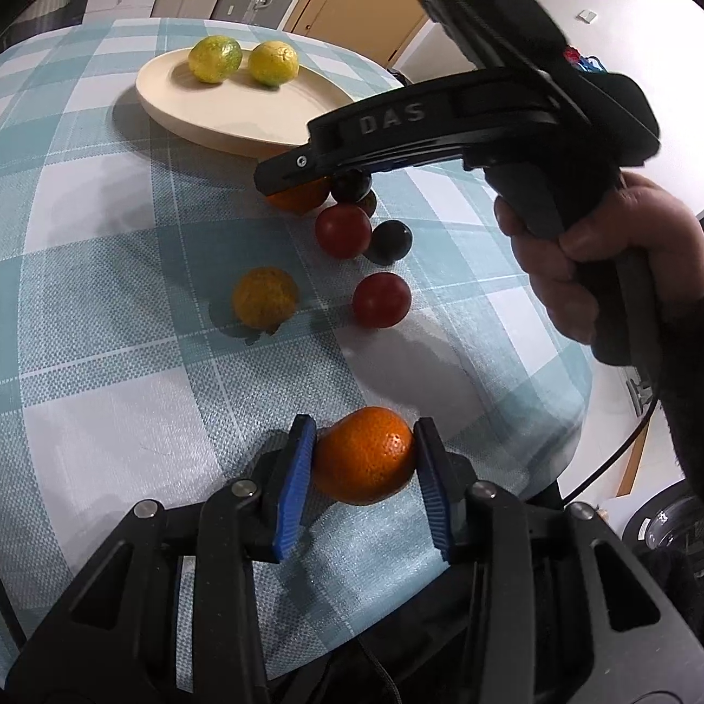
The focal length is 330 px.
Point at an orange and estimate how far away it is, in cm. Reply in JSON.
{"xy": [368, 455], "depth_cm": 10.9}
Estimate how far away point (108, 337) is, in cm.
11.5
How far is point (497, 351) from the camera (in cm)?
25.0
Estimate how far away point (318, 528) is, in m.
0.126
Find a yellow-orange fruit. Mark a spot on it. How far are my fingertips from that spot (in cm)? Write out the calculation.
Where the fingertips would meet: at (363, 426), depth ≈ 13.1 cm
Yellow-orange fruit: at (265, 297), depth ≈ 13.8 cm
Ahead = object depth - fingertip depth = 13.8 - 13.1 = 0.7 cm
Right of the fingertips ≈ -4.2 cm
Down from the fingertips ≈ -5.3 cm
Distance = √(ahead² + right² + down²) = √(0.7² + (-4.2)² + (-5.3)²) = 6.8 cm
